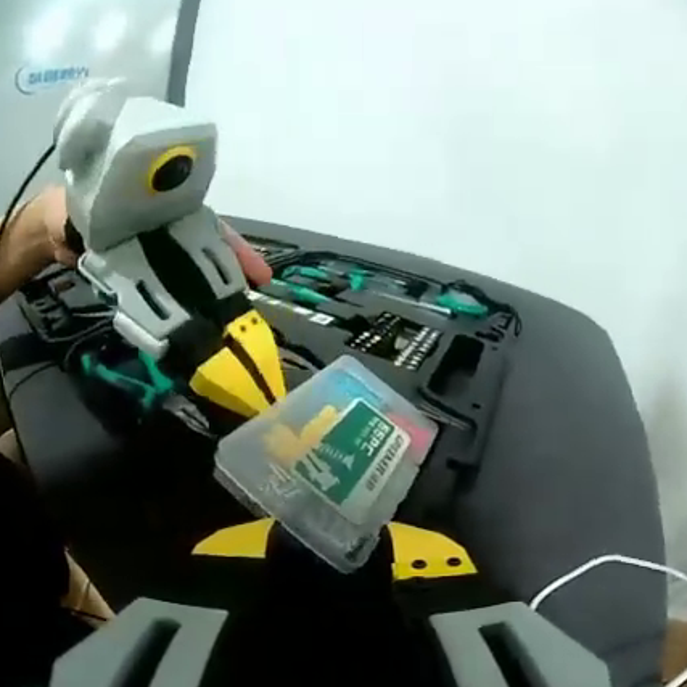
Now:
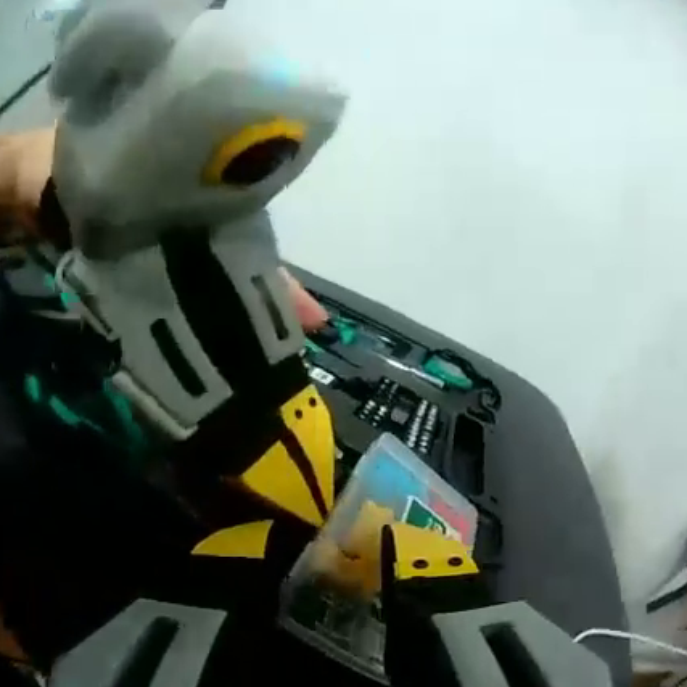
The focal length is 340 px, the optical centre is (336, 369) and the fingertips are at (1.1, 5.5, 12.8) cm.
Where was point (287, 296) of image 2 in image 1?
[230, 256]
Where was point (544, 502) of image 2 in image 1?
[559, 416]
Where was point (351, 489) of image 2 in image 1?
[299, 389]
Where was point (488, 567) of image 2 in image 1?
[456, 465]
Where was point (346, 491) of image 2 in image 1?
[295, 391]
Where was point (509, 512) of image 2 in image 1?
[497, 419]
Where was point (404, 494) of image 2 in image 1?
[352, 397]
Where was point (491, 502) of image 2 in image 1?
[471, 408]
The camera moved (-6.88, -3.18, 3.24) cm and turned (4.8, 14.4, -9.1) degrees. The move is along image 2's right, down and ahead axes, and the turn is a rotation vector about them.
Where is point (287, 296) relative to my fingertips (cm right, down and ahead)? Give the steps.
Match in image 1: (230, 256)
Lens distortion: small
Corrected for the turn = (230, 256) rotated by (-4.8, -14.4, 9.1) degrees = (151, 253)
Shift in x = 151 − 287 = -136 px
Pixels from centre = 151 − 336 = -185 px
Depth = (focal length × move right − pixels from centre × move ahead) ÷ shift = (340 × (-6.88) − (-185) × 3.24) ÷ (-136) = (-2339.2 − (-599.4)) ÷ (-136) = -1739.8 ÷ (-136) = 12.8 cm
Right of the camera = (x − centre x) × depth ÷ focal length = (287 − 336) × 12.8 ÷ 340 = -1.8 cm
Down from the camera = (y − centre y) × depth ÷ focal length = (296 − 369) × 12.8 ÷ 340 = -2.7 cm
Offset = (right, down, depth) − fingertips = (-1.8, -2.7, 12.8) − (1.1, 5.5, 12.8) = (-2.9, -8.2, 0.0) cm
Would closing now pinch that exact spot? no
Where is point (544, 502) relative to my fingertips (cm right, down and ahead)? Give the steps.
Match in image 1: (559, 416)
Lens distortion: too large to triangulate
Estimated depth ≈ 23.8 cm
Right of the camera ≈ 18.1 cm
Down from the camera ≈ 11.6 cm
Offset = (right, down, depth) − fingertips = (18.1, 11.6, 23.8) − (1.1, 5.5, 12.8) = (17.0, 6.1, 11.0) cm
Would closing now pinch that exact spot? no
